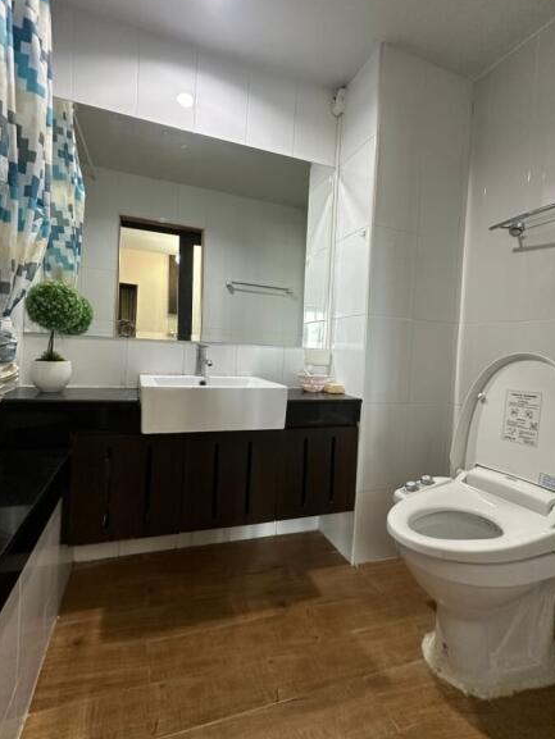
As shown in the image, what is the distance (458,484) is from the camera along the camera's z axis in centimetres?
143

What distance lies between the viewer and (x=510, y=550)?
105cm

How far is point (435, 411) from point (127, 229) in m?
1.72

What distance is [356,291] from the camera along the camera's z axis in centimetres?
179

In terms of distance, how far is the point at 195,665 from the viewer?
1181 millimetres

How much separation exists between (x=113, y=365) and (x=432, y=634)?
1.63m

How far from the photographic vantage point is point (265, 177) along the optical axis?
193 centimetres

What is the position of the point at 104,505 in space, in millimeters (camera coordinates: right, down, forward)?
(-623, 482, 1343)

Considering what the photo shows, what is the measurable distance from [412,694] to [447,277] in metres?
1.64

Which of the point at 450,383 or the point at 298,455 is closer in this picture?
the point at 298,455

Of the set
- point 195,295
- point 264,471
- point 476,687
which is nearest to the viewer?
point 476,687

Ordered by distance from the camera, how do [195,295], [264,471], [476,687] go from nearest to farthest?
[476,687] → [264,471] → [195,295]

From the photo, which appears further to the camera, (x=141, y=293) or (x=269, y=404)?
(x=141, y=293)

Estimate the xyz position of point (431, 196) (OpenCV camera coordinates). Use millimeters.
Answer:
(728, -830, 1795)

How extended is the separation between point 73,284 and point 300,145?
1322 mm

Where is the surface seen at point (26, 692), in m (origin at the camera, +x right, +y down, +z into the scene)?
(-0.65, 0.82, 0.97)

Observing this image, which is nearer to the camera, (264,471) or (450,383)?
(264,471)

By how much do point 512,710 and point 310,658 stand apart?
1.84 feet

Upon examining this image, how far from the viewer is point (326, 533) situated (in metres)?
2.02

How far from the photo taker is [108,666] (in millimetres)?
1150

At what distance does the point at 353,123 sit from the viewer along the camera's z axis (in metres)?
1.85

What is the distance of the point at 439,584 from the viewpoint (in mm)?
1099

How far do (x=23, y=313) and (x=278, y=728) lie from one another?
166cm
